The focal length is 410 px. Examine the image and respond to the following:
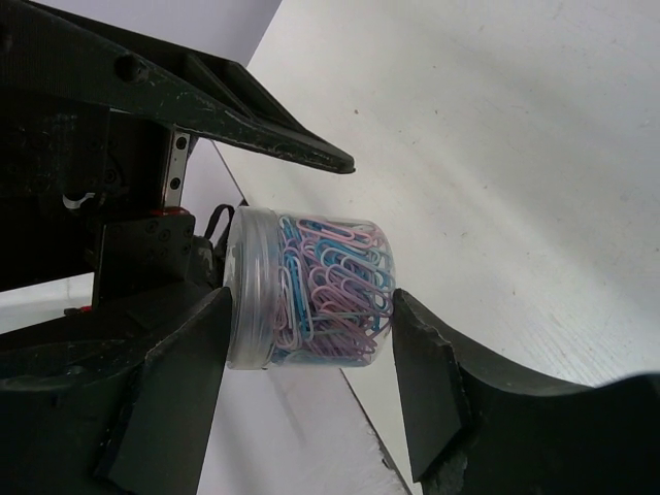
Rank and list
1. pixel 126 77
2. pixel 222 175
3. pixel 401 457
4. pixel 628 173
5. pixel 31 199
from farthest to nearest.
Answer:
pixel 222 175 > pixel 401 457 > pixel 628 173 > pixel 31 199 > pixel 126 77

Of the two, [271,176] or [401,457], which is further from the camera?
[271,176]

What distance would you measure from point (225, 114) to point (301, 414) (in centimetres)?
43.2

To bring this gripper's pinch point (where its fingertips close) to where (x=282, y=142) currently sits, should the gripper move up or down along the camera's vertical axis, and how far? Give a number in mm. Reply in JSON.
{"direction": "up", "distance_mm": 56}

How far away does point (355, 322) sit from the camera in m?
0.130

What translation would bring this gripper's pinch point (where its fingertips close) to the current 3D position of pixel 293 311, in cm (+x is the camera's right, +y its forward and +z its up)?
(-0.5, -2.1, -0.2)

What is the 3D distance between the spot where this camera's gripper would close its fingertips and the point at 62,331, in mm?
99

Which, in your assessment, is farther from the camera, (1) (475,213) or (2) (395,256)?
(2) (395,256)

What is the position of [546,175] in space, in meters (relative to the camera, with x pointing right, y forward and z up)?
(0.173, 0.321, 0.062)

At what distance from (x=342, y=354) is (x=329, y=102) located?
42.5 cm

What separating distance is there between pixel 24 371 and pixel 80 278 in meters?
0.312

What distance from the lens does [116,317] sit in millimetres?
172

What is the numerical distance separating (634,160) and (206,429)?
323 mm

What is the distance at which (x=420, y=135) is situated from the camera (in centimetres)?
40.5

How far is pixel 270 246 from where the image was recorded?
13.4cm

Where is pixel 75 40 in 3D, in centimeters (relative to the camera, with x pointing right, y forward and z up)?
(-7.4, 11.6, 6.2)

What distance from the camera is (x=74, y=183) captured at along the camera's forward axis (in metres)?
0.151

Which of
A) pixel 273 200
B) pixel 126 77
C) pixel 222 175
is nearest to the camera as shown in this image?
pixel 126 77

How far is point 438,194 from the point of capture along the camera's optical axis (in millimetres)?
386

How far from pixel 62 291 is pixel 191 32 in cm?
41.1

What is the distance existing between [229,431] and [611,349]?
0.505 m

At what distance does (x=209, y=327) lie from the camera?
0.117 metres

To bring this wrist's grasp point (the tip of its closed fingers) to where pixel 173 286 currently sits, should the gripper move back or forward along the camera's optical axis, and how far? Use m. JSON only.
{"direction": "forward", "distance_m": 0.061}

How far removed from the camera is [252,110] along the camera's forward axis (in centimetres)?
17.0

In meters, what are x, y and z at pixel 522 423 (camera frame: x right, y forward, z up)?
(0.024, 0.051, -0.021)

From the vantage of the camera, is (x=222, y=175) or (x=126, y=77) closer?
(x=126, y=77)

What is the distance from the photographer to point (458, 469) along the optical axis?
0.245ft
